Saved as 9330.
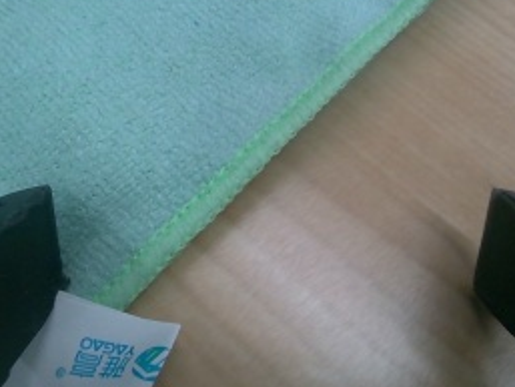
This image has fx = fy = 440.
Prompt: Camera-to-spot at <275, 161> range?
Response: 11 cm.

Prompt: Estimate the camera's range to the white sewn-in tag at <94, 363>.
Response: 8 cm.

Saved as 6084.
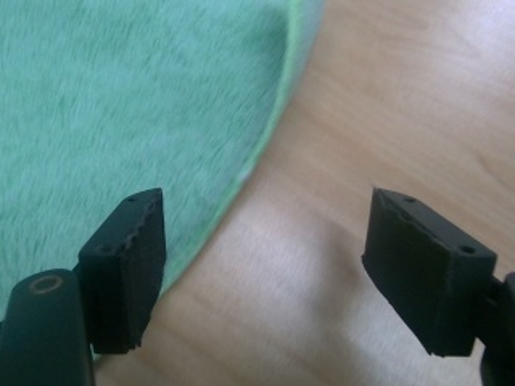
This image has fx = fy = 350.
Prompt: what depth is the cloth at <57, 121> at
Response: 13 cm.

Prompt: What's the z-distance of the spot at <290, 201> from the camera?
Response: 12 cm.

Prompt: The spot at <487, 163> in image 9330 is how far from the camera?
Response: 11 cm.

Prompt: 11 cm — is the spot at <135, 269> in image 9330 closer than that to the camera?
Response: Yep.

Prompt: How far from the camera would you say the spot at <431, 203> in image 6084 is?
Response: 13 cm.

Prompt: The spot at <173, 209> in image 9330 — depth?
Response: 9 cm.

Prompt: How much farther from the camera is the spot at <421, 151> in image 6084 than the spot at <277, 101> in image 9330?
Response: 3 cm.

